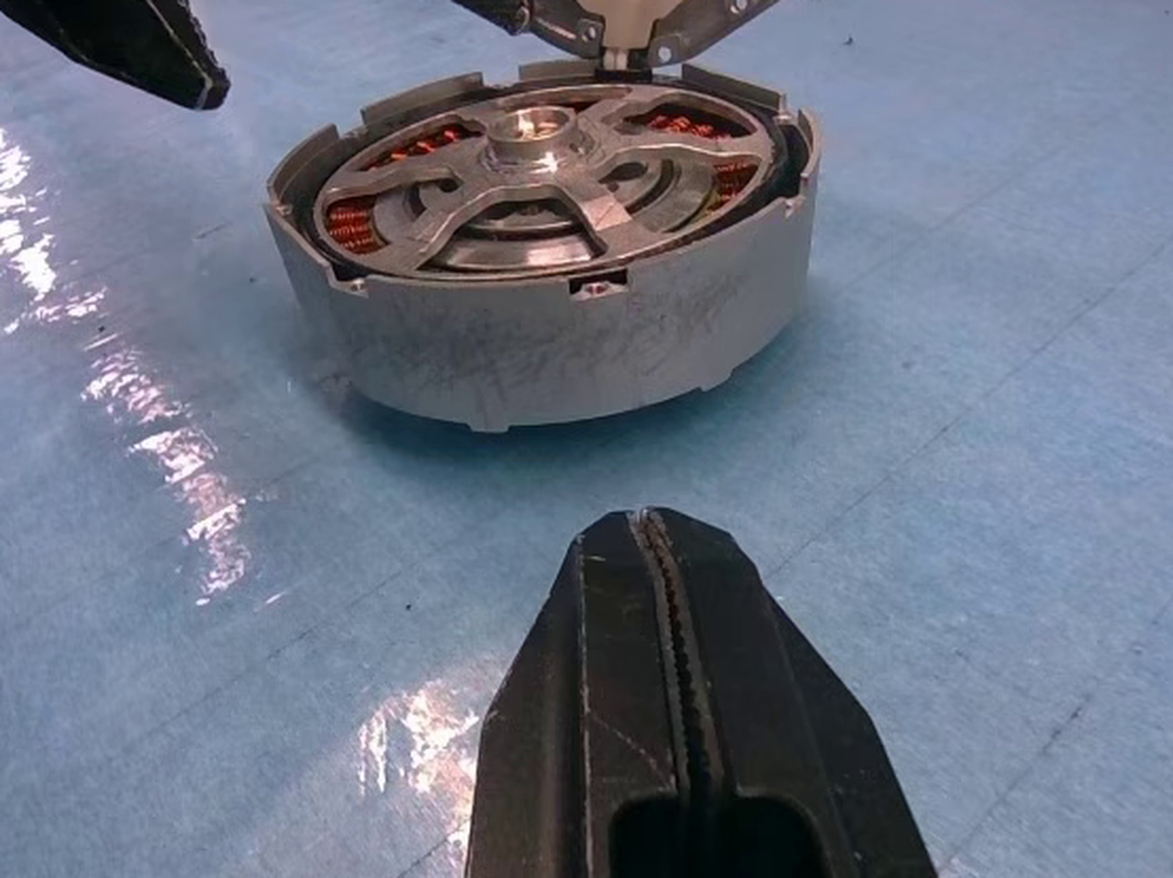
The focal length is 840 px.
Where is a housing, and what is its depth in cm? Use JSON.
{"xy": [555, 326], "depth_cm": 13.1}
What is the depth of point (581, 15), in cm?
17.5
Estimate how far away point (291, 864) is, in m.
0.11
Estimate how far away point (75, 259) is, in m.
0.24
